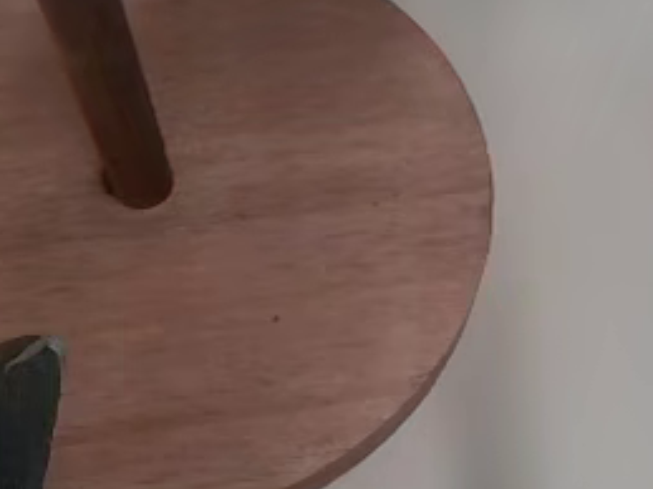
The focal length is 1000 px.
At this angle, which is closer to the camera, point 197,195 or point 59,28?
point 59,28

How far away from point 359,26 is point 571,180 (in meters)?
0.056

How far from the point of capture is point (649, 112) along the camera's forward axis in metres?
0.219

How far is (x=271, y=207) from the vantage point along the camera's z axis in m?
0.194

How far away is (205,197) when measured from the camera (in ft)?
0.640

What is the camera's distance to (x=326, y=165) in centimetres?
19.9

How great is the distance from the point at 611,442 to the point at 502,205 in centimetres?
5.4

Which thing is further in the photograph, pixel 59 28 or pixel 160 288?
pixel 160 288

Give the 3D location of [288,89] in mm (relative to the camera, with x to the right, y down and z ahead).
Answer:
(-8, -32, 209)

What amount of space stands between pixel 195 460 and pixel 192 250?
0.136ft

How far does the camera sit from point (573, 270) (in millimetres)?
198

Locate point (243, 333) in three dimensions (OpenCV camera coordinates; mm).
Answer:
(-15, 16, 180)

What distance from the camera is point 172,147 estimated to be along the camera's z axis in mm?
201

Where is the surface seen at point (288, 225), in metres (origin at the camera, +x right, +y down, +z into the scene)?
(-0.007, -0.004, 0.192)

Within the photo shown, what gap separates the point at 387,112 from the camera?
206 millimetres

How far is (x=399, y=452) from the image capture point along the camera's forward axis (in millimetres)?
179

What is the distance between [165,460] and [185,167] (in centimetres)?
6.1

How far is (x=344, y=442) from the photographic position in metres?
0.170

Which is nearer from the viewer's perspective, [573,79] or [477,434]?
[477,434]

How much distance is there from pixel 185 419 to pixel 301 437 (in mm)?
20
